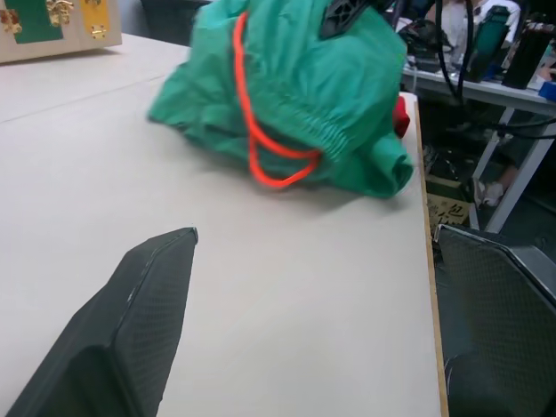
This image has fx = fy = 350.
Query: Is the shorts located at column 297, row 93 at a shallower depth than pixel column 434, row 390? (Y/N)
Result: N
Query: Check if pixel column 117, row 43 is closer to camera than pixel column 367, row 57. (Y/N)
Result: N
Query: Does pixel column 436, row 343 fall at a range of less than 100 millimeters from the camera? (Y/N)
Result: N
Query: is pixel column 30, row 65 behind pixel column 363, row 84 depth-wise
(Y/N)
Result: Y
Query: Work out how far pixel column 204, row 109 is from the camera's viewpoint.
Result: 301 millimeters
